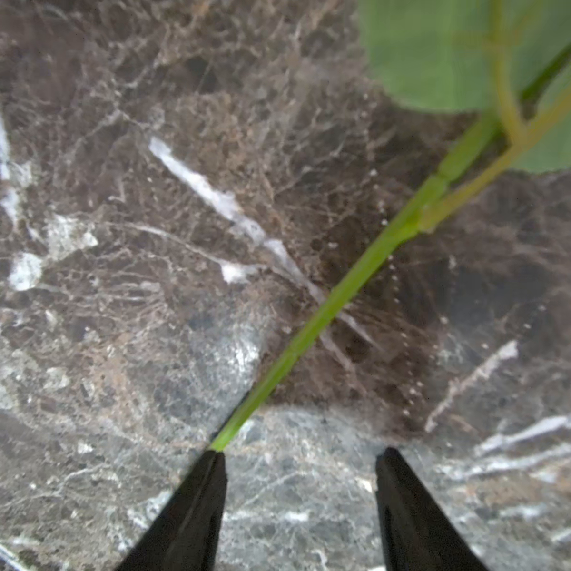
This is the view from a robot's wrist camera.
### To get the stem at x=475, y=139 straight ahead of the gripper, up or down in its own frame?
It's up.

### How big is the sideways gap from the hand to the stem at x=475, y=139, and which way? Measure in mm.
It's 44 millimetres to the right.

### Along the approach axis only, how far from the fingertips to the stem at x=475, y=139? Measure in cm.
I'd say 2.3 centimetres.

